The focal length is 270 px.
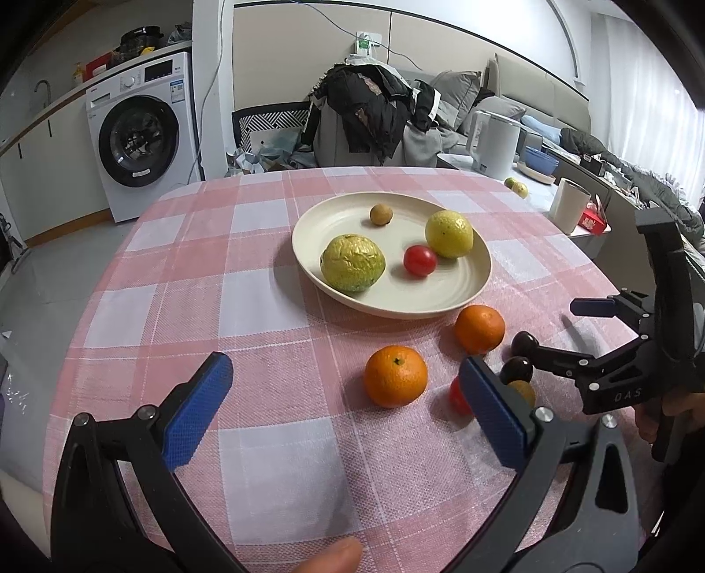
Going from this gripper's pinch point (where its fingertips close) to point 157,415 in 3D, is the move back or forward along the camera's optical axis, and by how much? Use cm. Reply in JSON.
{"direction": "back", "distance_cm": 7.0}

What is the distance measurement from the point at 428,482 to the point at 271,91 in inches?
74.52

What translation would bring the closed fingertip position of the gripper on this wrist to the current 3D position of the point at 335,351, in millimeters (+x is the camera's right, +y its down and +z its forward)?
(-7, 20, 58)

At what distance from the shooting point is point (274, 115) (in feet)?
4.91

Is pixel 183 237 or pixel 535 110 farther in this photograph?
pixel 535 110

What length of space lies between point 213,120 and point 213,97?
0.12 meters

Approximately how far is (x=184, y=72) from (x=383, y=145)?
97.6 centimetres

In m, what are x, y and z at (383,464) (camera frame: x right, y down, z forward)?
(0.023, 0.110, 0.129)

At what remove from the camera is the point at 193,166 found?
109.9cm

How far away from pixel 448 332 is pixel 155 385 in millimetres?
231

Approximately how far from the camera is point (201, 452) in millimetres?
123

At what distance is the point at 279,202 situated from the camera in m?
0.36

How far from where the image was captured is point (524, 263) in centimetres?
28.2

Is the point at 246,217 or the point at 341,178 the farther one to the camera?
the point at 341,178

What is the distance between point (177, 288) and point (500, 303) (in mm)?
311

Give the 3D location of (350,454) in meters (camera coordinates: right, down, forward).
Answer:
(0.003, 0.104, 0.134)

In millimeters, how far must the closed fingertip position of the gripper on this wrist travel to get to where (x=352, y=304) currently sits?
64

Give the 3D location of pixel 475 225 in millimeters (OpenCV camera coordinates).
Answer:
(180, -69, 339)

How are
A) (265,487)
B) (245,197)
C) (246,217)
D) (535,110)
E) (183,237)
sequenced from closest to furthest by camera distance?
(265,487), (183,237), (246,217), (245,197), (535,110)

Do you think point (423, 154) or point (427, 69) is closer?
point (423, 154)

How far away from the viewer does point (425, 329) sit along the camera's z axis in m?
0.21

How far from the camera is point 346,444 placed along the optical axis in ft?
0.45

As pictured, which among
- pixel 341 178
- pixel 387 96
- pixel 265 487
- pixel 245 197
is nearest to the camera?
pixel 265 487

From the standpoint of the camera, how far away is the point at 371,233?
0.980ft

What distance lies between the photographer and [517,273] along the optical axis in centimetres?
26.7

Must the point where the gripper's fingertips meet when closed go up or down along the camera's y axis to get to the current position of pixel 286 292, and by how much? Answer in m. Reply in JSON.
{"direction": "up", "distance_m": 0.021}

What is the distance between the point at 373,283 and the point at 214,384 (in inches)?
5.82
